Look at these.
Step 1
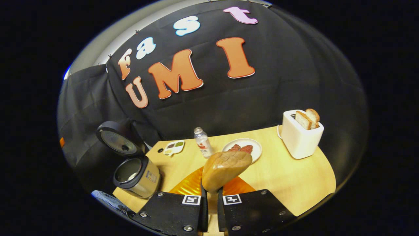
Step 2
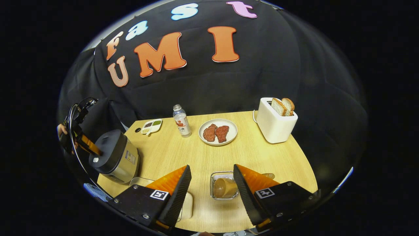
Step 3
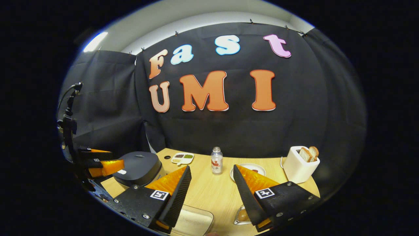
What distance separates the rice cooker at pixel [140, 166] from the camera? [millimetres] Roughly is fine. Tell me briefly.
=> Maybe 319 millimeters.
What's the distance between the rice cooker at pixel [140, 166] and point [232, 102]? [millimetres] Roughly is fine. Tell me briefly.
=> Approximately 677 millimeters.
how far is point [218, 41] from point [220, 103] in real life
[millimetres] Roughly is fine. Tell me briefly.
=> It's about 568 millimeters.
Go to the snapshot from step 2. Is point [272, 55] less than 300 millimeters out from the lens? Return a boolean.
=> false
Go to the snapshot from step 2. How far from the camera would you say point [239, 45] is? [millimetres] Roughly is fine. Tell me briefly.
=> I'd estimate 470 millimeters.
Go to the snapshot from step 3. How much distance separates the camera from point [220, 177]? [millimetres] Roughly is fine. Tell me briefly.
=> Somewhere near 516 millimeters.
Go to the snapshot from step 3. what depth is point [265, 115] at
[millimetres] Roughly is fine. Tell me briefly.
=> I'd say 651 millimeters.
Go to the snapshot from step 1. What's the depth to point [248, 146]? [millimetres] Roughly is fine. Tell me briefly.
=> Point [248, 146] sits about 506 millimeters away.
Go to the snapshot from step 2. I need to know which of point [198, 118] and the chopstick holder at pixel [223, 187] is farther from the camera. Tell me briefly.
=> My answer is point [198, 118].
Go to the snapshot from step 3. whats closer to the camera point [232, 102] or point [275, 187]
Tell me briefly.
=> Point [275, 187] is nearer the lens.
